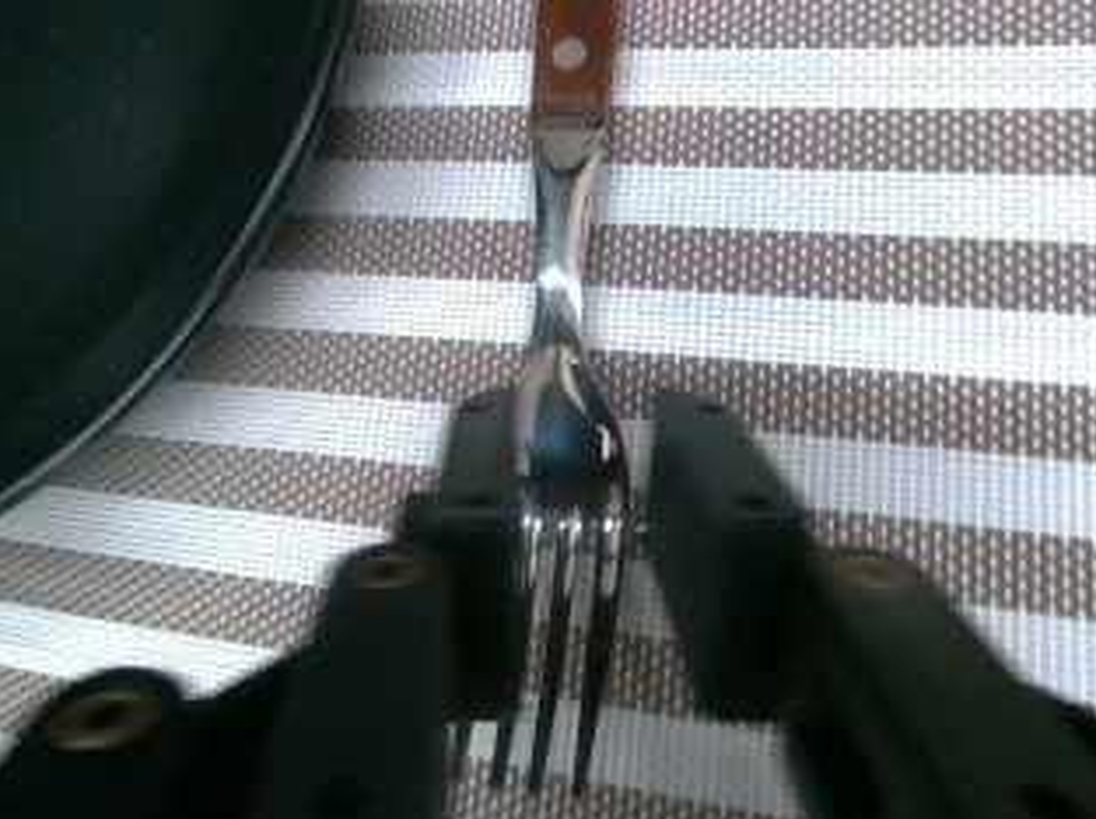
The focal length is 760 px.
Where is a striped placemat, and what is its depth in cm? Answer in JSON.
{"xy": [880, 243], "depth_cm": 12.3}
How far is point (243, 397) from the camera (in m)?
0.142
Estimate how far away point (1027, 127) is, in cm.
12.1
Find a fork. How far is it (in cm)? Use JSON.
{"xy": [569, 442], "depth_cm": 9.9}
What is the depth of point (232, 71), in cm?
13.9
